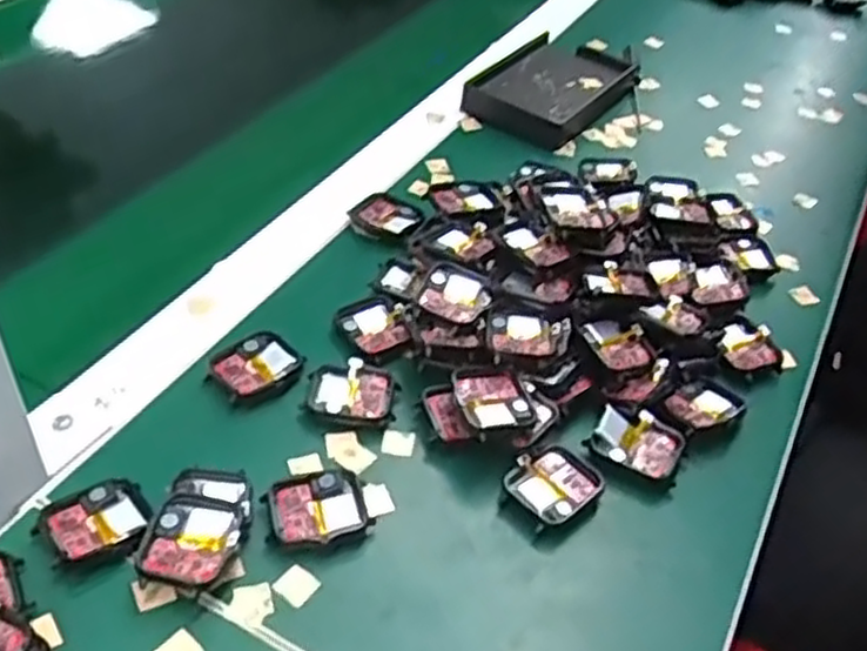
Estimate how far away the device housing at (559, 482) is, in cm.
43.5
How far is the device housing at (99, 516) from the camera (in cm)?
39.3
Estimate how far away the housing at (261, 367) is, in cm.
47.4
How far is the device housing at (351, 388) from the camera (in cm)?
46.5
